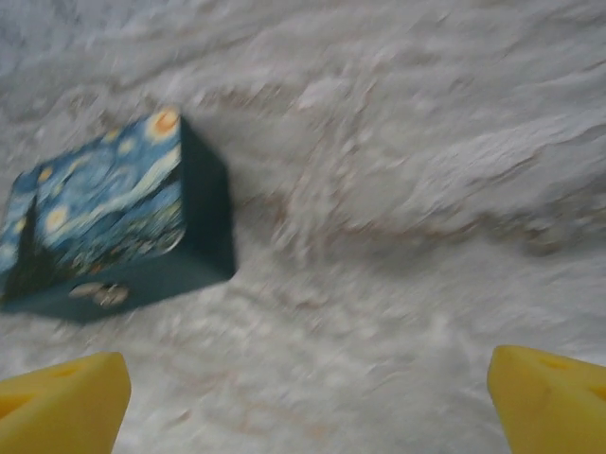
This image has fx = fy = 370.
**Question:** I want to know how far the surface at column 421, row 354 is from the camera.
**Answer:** Roughly 22.5 centimeters.

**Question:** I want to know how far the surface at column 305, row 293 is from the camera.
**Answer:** Roughly 26.8 centimeters.

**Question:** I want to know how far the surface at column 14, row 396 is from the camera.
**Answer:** Roughly 7.1 centimeters.

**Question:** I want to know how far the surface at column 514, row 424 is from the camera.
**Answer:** Roughly 8.5 centimeters.

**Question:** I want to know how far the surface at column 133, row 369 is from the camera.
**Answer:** Roughly 29.1 centimeters.

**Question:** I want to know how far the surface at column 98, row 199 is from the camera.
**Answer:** Roughly 27.2 centimeters.

